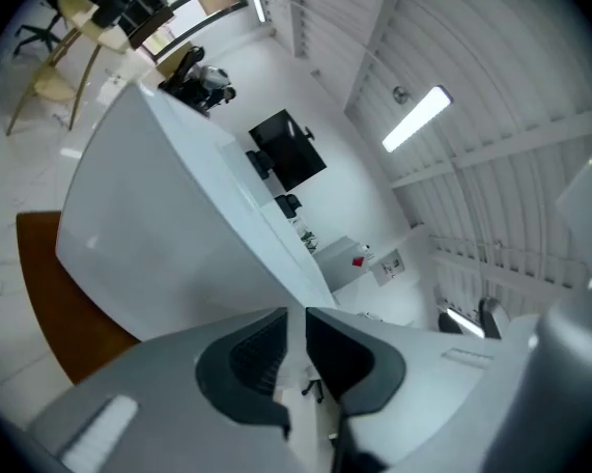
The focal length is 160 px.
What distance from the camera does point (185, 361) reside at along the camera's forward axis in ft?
0.14

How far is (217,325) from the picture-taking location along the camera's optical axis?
69 mm

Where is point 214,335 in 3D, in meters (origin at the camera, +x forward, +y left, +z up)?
(0.060, 0.037, -0.045)

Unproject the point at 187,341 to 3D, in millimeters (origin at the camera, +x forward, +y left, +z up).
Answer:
(52, 47, -46)

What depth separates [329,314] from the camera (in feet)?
0.29

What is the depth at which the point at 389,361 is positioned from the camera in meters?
0.04

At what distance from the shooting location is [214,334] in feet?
0.20

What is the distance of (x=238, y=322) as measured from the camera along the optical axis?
7.5cm

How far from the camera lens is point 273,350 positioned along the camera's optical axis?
8.8 centimetres

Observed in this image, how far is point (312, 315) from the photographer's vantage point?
92 millimetres

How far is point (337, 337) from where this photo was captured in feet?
0.23

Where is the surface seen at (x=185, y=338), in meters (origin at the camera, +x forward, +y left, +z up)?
(0.054, 0.050, -0.046)
